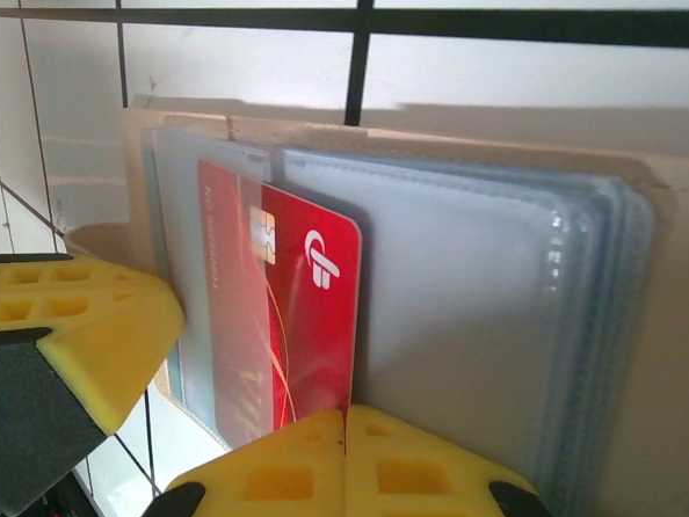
In camera coordinates, the red card seen at (x=312, y=317) has a depth of 88 mm.
The real-world distance between the red card seen at (x=312, y=317) and the spot at pixel (x=501, y=245) is approximately 40 mm.
The 3D distance between the spot at pixel (x=463, y=321) and the spot at pixel (x=368, y=84) comes to 45 mm.
From the lens, the spot at pixel (x=501, y=245) is about 63 mm away.
Measured from the camera, the spot at pixel (x=463, y=321) is 69 mm away.
